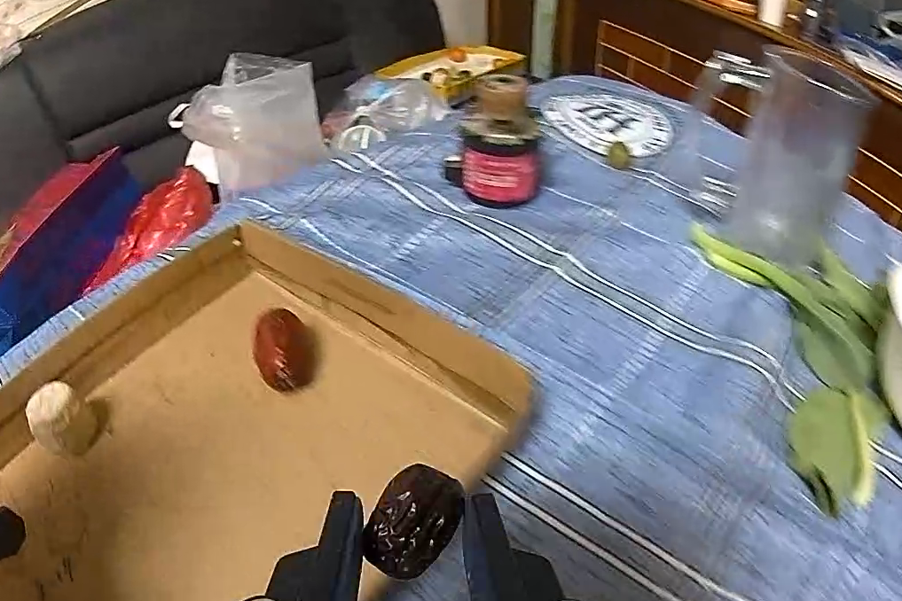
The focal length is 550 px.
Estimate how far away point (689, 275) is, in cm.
31.2
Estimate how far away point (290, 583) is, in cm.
8.5
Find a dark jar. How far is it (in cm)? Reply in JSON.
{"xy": [500, 155], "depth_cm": 33.3}
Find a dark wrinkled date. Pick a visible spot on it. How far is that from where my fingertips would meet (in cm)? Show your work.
Where the fingertips would meet: at (411, 516), depth ~ 12.9 cm
Dark wrinkled date: at (413, 532), depth ~ 11.3 cm
Ahead = object depth - fingertip depth = 11.3 - 12.9 = -1.6 cm
Right of the fingertips ~ 0.0 cm
Down from the fingertips ~ -0.1 cm
Distance = sqrt(ahead**2 + right**2 + down**2) = sqrt((-1.6)**2 + 0.0**2 + (-0.1)**2) = 1.6 cm
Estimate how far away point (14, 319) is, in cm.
56.1
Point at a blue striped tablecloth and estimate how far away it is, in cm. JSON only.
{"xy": [593, 332], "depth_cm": 28.3}
